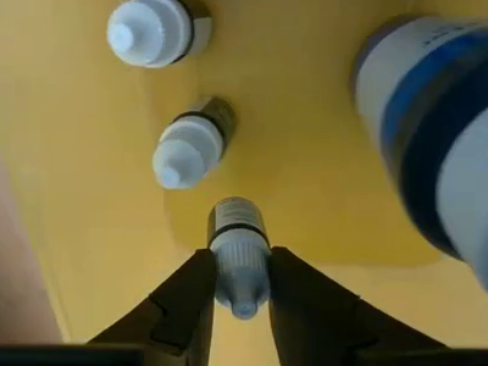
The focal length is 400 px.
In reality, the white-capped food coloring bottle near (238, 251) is 13 mm wide.
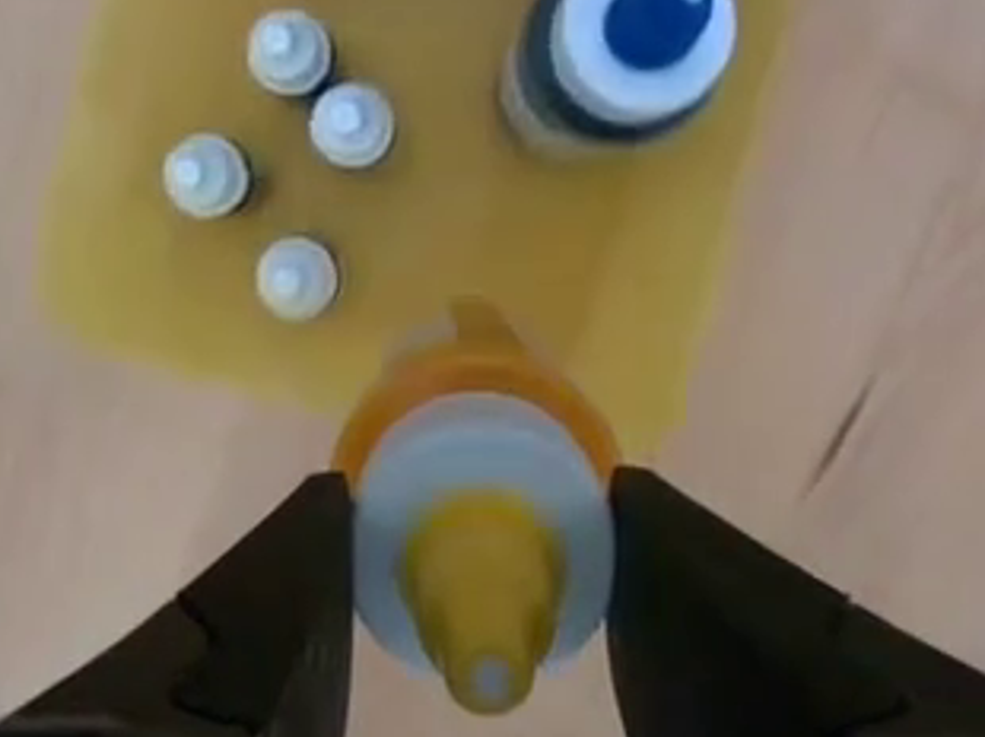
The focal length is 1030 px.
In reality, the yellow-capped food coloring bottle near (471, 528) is 35 mm wide.
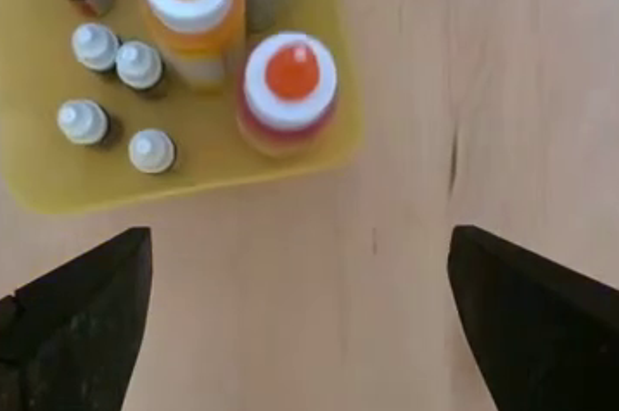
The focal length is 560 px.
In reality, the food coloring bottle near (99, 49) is 17 mm wide.
